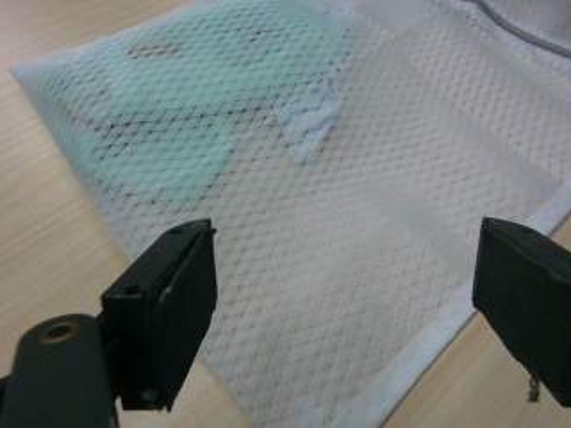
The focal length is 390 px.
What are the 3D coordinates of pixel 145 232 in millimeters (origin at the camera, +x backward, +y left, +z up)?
(-195, 68, -9)

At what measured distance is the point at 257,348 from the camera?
0.16m

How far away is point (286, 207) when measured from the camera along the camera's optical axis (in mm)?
201

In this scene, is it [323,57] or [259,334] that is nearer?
[259,334]

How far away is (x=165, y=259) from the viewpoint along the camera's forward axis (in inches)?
3.16

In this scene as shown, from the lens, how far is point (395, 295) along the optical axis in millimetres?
174

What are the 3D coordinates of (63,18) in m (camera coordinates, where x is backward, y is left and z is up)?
(-0.306, 0.168, 0.148)

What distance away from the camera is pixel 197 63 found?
0.24 meters

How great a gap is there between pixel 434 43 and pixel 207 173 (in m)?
0.19

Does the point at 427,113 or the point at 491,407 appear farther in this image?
the point at 427,113

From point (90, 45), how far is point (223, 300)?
7.49 inches

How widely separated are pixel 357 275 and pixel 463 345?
5.4 cm

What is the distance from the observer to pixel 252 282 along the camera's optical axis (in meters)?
0.18

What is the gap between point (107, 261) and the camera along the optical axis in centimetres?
18.9

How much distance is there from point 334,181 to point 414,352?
9.6 centimetres

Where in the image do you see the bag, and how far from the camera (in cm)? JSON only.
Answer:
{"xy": [366, 205], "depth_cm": 20.1}

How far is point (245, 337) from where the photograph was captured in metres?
0.17

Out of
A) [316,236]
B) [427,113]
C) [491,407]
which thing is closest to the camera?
[491,407]
